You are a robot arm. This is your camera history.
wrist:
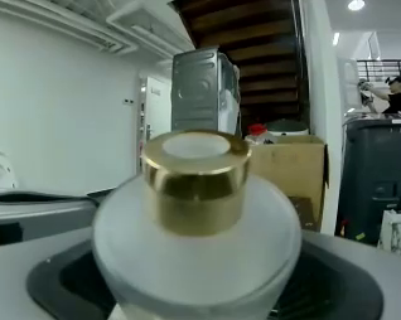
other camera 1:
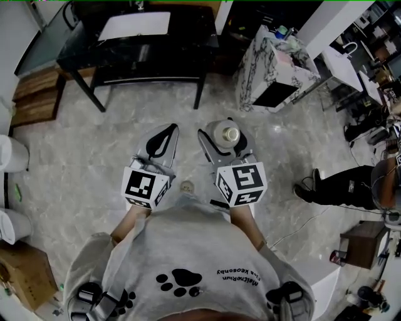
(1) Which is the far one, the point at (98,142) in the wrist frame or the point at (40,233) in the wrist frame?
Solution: point at (98,142) in the wrist frame
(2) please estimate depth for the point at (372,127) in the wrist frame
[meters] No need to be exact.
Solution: 1.0
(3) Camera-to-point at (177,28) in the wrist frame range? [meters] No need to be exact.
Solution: 2.0
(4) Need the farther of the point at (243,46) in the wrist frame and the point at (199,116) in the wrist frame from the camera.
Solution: point at (243,46) in the wrist frame
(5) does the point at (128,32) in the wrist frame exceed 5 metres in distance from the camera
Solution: No.
